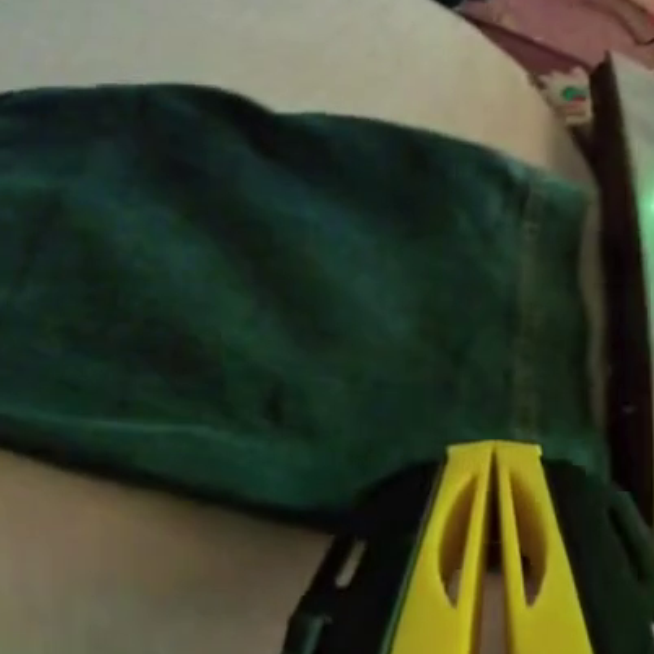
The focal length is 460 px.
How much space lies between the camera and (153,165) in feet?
0.974

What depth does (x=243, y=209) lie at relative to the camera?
278mm

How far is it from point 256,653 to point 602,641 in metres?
0.172

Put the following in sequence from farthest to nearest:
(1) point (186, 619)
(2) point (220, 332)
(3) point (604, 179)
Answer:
(3) point (604, 179) → (2) point (220, 332) → (1) point (186, 619)

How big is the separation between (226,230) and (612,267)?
26.9 centimetres

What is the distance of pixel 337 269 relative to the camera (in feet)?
0.861

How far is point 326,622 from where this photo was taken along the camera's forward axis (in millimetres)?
67

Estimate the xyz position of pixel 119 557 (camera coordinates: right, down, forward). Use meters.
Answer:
(-0.103, 0.096, 0.191)

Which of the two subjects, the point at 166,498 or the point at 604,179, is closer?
the point at 166,498

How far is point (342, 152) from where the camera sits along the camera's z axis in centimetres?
31.4

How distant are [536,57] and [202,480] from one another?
0.700 metres

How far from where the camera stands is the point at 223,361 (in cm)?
23.2

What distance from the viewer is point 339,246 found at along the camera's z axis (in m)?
0.271

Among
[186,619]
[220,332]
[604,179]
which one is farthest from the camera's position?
[604,179]

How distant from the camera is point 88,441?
214mm

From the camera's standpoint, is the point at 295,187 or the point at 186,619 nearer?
the point at 186,619

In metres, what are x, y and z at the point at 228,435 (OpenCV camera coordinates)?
(-0.048, 0.048, 0.214)

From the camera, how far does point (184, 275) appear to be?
255mm

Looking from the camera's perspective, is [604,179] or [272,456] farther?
[604,179]

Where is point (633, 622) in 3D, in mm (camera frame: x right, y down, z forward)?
(46, 45, 49)

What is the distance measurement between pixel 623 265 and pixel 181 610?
35.0cm

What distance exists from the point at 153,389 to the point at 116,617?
0.350 feet

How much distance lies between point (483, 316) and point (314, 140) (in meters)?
0.169
